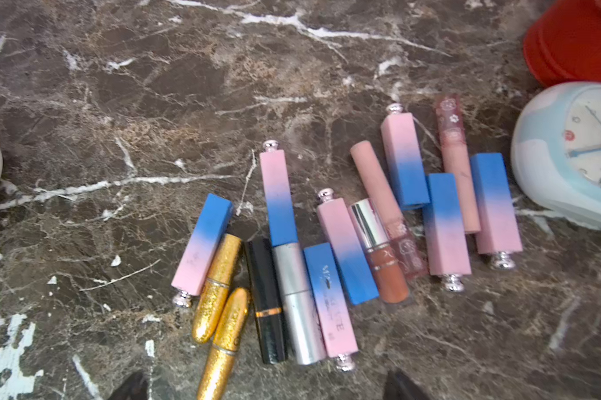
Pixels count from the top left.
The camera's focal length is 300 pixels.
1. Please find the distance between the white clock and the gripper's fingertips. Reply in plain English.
The gap from the gripper tips to the white clock is around 10.7 inches.
